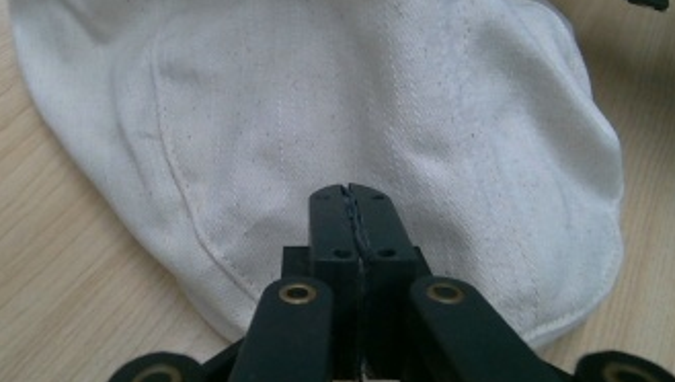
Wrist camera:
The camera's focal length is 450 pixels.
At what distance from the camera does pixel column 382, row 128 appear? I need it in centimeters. I'd estimate 11.6 cm.
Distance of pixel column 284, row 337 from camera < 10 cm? Yes.
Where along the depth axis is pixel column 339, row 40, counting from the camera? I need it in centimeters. Pixel column 339, row 40 sits about 12.2 cm away.
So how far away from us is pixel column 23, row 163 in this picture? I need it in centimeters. 14.6 cm from the camera.
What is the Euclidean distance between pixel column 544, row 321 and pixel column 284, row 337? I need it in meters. Around 0.073 m, point to point.
